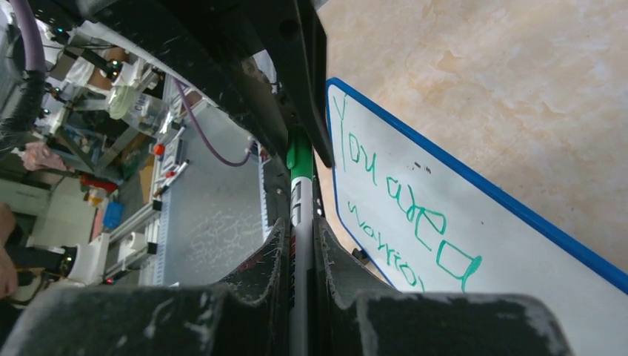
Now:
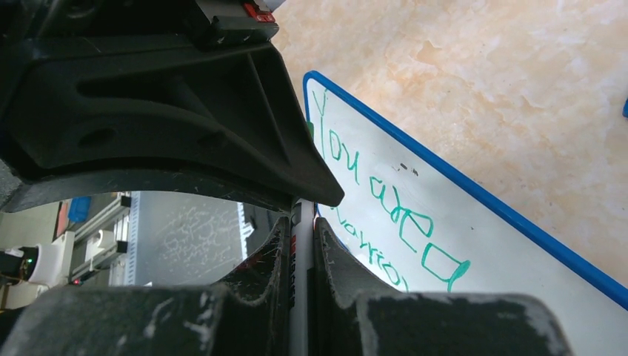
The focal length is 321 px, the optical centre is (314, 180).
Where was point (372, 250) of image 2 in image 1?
[389, 251]
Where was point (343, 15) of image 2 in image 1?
[366, 28]
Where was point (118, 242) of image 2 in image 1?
[149, 244]
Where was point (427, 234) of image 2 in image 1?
[441, 232]
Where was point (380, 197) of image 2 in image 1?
[396, 197]
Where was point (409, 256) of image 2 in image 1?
[424, 255]
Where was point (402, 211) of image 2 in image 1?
[417, 209]
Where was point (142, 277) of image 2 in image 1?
[170, 277]
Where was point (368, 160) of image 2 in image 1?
[384, 161]
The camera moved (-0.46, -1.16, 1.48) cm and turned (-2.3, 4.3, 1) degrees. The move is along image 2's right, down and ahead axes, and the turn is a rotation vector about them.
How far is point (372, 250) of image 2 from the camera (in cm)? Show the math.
In image 1: (389, 251)
Lens distortion: small
Without the rotation = (389, 251) rotated by (2.3, -4.3, -1) degrees = (365, 236)
Shift in y = 236 - 250 = -14 px
Pixels from centre = 236 - 180 = 56 px
Depth = (focal length × move down - pixels from centre × move ahead) / shift = (321 × (-1.16) - 56 × 1.48) / (-14) = (-372.36 - 82.88) / (-14) = -455.24 / (-14) = 32.5 cm
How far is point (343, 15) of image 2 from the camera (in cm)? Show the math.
In image 1: (366, 28)
Lens distortion: small
Without the rotation = (366, 28) rotated by (2.3, -4.3, -1) degrees = (340, 13)
Shift in x = 340 - 343 = -3 px, too small to triangulate
Depth by eye ≈ 53.9 cm
